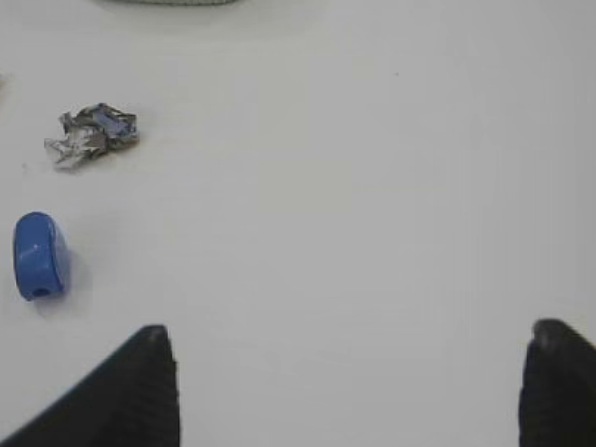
**Question:** I want to know how far the blue sharpener at <37, 256> is from the point at <256, 237>. (in inches)
**Answer:** 4.4

**Question:** Depth to the blue sharpener at <37, 256>, please. (in inches)
**Answer:** 14.2

**Question:** Less than 40 inches from the camera: is that where the point at <274, 140> is? Yes or no?
**Answer:** Yes.

**Question:** Of the point at <414, 159> and the point at <34, 431>, which one is farther from the camera?
**Answer:** point at <414, 159>

**Question:** distance camera the point at <428, 347>
(in inches)
**Answer:** 14.4

**Question:** Please compute the straight-line distance between the point at <274, 140> and the point at <414, 159>. (in inches)
**Answer:** 3.4

**Question:** Check: the point at <256, 237> nearer than 9 inches to camera? Yes or no?
**Answer:** No.

